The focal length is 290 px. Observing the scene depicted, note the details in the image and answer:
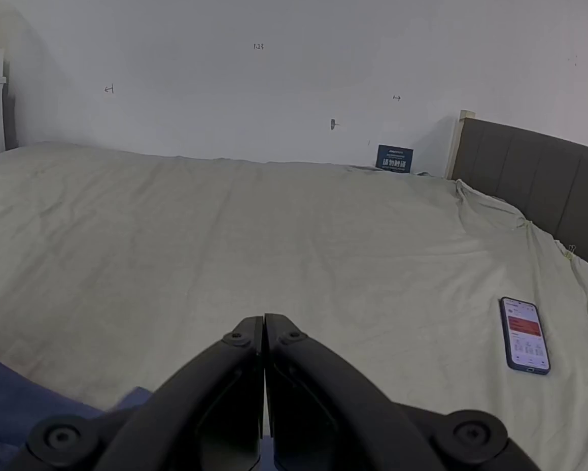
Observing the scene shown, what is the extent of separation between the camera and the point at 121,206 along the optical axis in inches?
21.60

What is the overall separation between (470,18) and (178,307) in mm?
1599

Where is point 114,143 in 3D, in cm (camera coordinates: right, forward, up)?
(-78.5, 105.6, 38.5)

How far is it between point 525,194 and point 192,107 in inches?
49.84

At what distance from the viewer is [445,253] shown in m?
0.555

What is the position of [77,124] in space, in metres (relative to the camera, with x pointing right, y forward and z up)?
(-0.979, 0.991, 0.473)

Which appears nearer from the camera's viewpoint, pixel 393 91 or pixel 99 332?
pixel 99 332

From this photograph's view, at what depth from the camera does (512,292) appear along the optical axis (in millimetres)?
447

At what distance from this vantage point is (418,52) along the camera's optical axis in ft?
3.325

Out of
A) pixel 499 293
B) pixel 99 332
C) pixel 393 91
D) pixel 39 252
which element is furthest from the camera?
pixel 393 91

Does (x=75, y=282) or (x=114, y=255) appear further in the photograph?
(x=114, y=255)

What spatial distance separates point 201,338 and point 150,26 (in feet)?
3.901

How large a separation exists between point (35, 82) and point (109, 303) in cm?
138.1

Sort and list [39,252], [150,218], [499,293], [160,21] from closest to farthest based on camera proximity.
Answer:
1. [39,252]
2. [499,293]
3. [150,218]
4. [160,21]

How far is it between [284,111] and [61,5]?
47.20 inches

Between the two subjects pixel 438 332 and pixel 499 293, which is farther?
pixel 499 293

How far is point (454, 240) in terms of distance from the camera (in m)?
0.611

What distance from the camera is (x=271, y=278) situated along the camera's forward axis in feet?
1.419

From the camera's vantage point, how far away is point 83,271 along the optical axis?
0.353 meters

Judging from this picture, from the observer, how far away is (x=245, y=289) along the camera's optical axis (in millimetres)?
399

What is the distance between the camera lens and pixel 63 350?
0.236 m

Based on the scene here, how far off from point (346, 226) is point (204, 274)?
0.330 meters

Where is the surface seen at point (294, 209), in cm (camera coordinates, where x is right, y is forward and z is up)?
(0.1, 67.5, 6.0)
